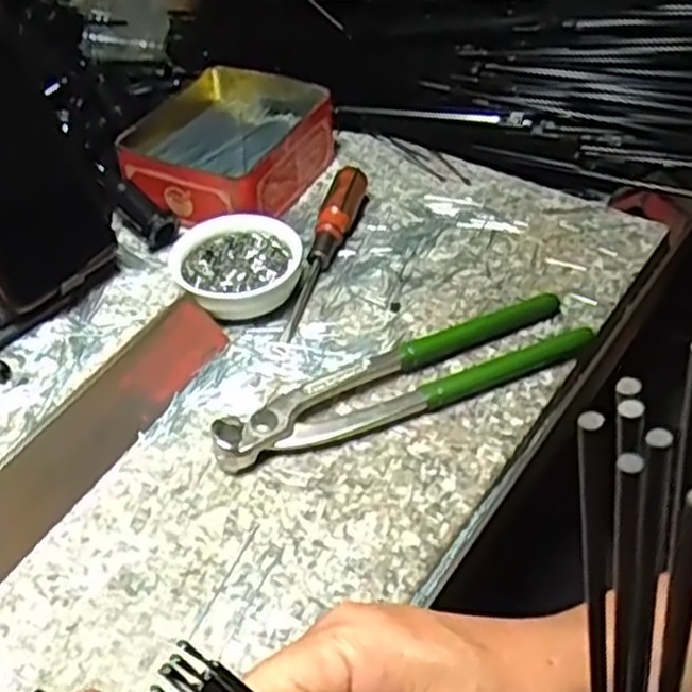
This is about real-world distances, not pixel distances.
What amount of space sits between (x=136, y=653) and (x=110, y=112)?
37.7cm

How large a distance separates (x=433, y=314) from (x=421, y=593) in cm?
17.2

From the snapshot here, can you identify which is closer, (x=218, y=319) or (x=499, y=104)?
(x=218, y=319)

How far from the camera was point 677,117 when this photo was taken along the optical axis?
0.548 m

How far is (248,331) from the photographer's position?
45.7cm

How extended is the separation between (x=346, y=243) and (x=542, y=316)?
131 millimetres

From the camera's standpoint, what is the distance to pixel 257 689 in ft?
0.765

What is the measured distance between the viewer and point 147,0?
2.530ft

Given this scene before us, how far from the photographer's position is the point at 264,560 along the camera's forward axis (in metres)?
0.355

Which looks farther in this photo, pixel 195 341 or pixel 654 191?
pixel 654 191

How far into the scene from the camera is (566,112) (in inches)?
22.63

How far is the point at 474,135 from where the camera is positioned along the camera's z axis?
588 millimetres

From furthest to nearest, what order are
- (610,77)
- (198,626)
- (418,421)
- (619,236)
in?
(610,77) > (619,236) > (418,421) > (198,626)

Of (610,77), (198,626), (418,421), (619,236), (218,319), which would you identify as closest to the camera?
(198,626)

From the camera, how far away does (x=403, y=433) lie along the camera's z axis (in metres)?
0.405

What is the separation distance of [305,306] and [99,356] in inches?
4.62

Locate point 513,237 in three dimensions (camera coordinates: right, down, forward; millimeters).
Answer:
(103, -67, 516)

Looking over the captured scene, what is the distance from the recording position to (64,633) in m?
0.334

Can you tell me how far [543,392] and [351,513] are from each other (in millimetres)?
120

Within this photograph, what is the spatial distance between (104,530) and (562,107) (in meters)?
0.412

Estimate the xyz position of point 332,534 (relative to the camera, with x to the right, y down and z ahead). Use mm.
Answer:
(-6, 82, 364)

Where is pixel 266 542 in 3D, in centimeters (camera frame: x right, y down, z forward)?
(-3.5, 8.5, 36.1)

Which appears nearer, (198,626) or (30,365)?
(198,626)
